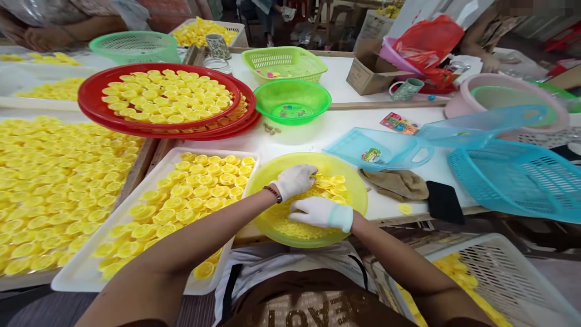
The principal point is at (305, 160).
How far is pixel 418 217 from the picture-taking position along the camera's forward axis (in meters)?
0.40

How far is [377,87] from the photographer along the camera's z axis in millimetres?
703

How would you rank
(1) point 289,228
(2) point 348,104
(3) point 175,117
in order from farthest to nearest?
1. (2) point 348,104
2. (3) point 175,117
3. (1) point 289,228

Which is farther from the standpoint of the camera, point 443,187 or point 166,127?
point 443,187

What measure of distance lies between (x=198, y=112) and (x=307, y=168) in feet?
1.18

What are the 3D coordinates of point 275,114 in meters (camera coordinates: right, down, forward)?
(-0.126, -0.256, 0.619)

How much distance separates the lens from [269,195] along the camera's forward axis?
28.0 centimetres

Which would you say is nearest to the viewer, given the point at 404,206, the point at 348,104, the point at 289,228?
the point at 289,228

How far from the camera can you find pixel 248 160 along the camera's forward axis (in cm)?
43.2

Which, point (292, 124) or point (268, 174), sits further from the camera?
point (292, 124)

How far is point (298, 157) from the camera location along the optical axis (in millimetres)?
411

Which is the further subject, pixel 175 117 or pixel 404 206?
pixel 404 206

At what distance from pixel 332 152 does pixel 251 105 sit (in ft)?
1.12

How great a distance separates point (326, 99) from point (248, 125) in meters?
0.31

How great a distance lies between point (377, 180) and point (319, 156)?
21.1 centimetres

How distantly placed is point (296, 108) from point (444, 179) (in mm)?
654

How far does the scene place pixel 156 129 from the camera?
1.305 ft

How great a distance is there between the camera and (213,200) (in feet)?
1.16

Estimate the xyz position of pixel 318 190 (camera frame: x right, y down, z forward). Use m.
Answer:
(0.035, 0.110, 0.411)

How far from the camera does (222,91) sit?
46.6 cm

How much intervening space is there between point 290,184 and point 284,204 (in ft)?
0.39

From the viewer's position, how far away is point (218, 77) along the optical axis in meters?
0.49

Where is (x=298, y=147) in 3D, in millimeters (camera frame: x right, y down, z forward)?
(-23, -61, 530)
